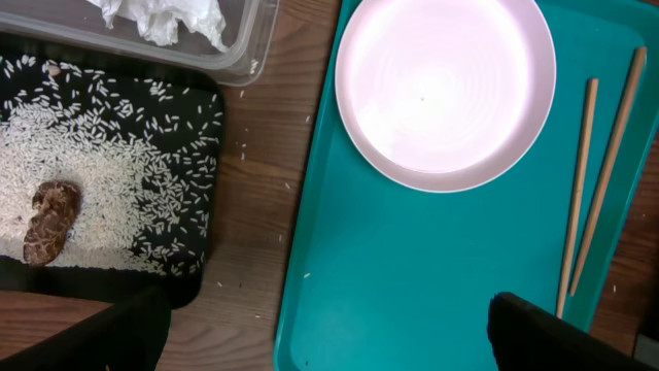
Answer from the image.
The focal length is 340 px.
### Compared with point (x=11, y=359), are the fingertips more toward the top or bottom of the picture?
top

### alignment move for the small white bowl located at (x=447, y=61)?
right: 10.1 centimeters, up: 4.3 centimeters

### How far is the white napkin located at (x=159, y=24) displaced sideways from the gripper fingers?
left: 12.5 centimeters

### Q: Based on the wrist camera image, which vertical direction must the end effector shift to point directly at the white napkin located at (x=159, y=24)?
up

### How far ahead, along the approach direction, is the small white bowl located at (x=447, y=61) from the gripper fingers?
23.6 centimeters

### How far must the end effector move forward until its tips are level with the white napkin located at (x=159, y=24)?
20.0 centimeters

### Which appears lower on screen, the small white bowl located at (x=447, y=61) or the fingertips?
the fingertips

